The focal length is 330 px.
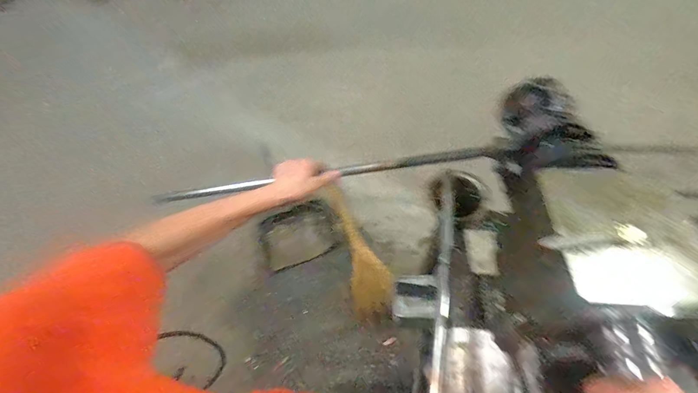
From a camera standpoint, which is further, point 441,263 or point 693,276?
point 441,263

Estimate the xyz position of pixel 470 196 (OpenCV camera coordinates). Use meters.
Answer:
(0.269, 0.000, 0.733)

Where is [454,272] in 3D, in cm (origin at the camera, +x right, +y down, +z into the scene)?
(22.3, 16.1, 69.9)

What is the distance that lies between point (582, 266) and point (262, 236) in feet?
1.396

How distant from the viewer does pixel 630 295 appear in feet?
1.128

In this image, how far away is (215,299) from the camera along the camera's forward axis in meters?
0.491

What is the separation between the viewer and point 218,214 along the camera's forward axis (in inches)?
18.12

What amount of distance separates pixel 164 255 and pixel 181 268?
0.114ft

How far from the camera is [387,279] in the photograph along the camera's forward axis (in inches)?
27.37

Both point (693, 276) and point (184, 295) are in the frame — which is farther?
point (184, 295)

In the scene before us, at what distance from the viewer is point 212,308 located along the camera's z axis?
1.603 feet

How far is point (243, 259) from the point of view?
514 mm

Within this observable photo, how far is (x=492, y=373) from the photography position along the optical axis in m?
0.547

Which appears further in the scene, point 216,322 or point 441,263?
point 441,263

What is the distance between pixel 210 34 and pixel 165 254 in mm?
287

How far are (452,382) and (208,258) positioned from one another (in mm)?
455

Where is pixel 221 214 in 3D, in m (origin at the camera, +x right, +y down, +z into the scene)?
(-0.178, 0.025, 0.464)

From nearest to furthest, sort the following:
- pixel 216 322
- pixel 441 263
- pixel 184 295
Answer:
pixel 184 295 < pixel 216 322 < pixel 441 263

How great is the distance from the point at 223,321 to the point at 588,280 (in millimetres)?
482

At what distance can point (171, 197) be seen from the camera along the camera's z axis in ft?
1.936

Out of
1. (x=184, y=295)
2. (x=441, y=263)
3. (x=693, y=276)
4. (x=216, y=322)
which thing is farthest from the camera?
(x=441, y=263)

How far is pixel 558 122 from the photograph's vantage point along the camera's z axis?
0.543 meters
